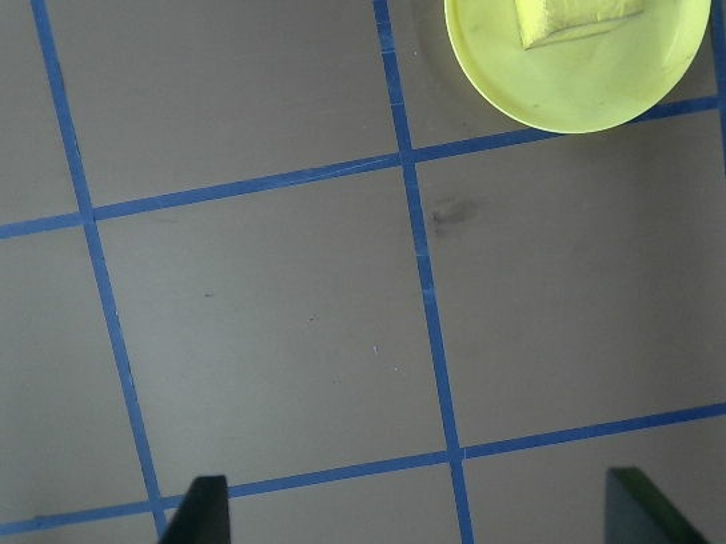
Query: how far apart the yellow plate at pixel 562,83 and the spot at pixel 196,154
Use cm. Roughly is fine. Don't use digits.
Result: Twenty-seven centimetres
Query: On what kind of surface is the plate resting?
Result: It is resting on a flat, grey surface marked with blue lines.
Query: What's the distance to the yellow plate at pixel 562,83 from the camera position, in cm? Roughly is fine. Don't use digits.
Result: Forty-four centimetres
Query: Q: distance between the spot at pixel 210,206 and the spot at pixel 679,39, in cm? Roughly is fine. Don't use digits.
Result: Thirty-six centimetres
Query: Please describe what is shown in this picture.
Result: A yellow plate holding a yellow object sits near the top right of a grey surface marked with a grid of blue lines, and two dark gripper tips show at the bottom edge.
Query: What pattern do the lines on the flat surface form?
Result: A grid of rectangles
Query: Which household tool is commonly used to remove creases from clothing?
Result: An iron
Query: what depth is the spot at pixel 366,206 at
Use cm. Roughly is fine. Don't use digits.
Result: Forty-six centimetres
